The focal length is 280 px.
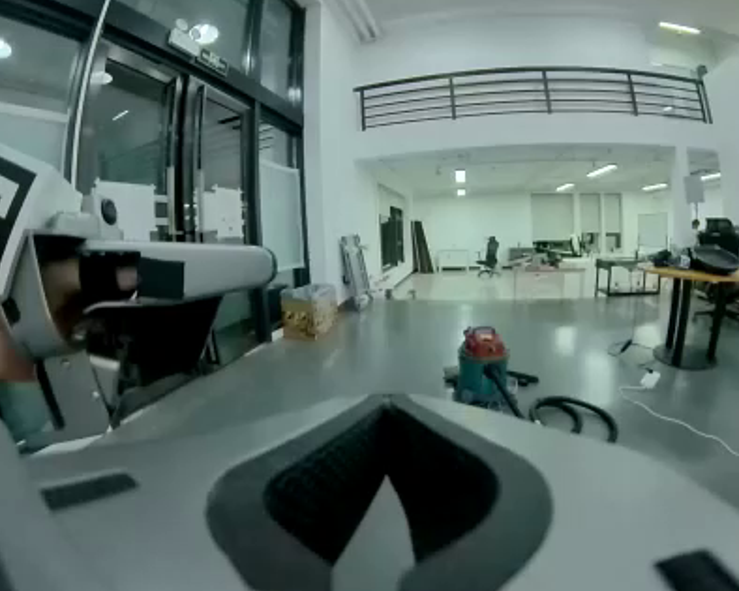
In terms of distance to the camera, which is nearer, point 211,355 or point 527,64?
point 211,355

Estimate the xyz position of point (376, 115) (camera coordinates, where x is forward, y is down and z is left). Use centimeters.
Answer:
(415.6, -300.2, -8.2)

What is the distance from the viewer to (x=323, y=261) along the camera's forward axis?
141.89 inches

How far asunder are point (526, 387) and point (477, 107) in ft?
13.483

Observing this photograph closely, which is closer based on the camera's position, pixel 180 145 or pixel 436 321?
pixel 180 145

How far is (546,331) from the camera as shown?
2755 millimetres

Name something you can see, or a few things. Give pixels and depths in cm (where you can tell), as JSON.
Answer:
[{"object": "desk", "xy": [700, 274]}, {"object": "hose", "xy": [571, 409], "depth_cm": 141.7}, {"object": "vacuum cleaner", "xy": [486, 366], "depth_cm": 158.2}]

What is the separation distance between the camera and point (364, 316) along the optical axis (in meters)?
3.861

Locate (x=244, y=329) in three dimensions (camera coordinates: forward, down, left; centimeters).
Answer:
(272.9, 35.2, 123.2)

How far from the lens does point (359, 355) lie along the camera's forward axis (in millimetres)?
2603

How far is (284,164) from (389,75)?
263.4cm

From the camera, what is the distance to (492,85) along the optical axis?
3498mm

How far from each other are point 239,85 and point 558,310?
4.558m

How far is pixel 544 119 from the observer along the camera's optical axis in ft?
10.789

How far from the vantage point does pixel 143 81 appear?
4.634 ft

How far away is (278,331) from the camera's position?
122.94 inches

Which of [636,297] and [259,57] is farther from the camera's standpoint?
[636,297]

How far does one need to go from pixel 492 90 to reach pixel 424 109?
1.147 metres
